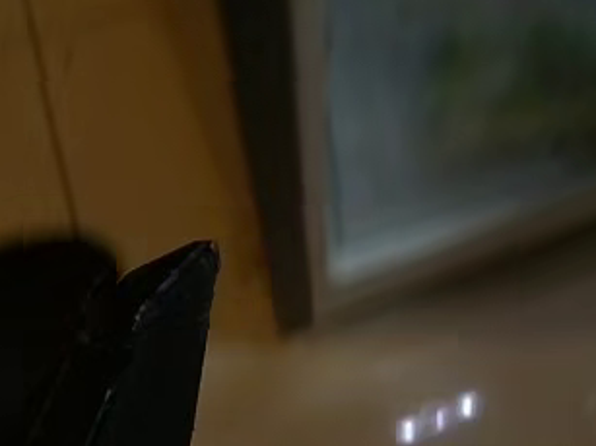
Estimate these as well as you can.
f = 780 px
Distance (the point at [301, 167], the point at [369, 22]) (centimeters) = 7.5
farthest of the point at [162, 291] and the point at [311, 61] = point at [311, 61]
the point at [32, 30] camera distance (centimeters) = 74.7
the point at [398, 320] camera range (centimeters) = 53.4
